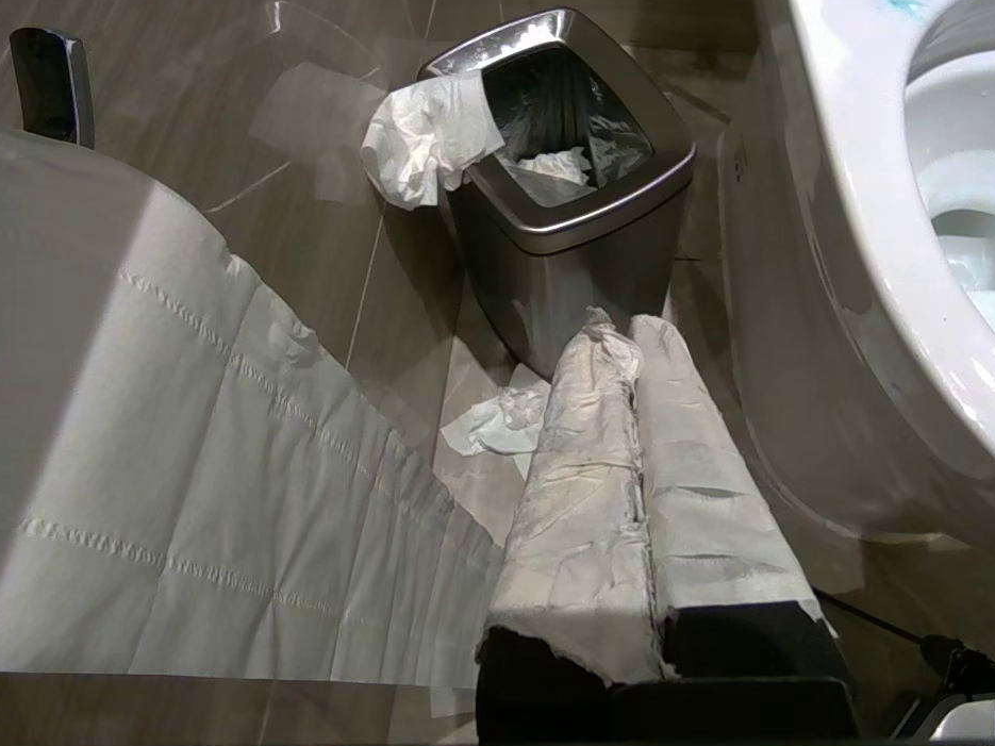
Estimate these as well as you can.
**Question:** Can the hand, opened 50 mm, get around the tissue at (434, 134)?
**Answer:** no

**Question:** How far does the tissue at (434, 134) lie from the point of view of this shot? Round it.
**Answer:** 55 cm

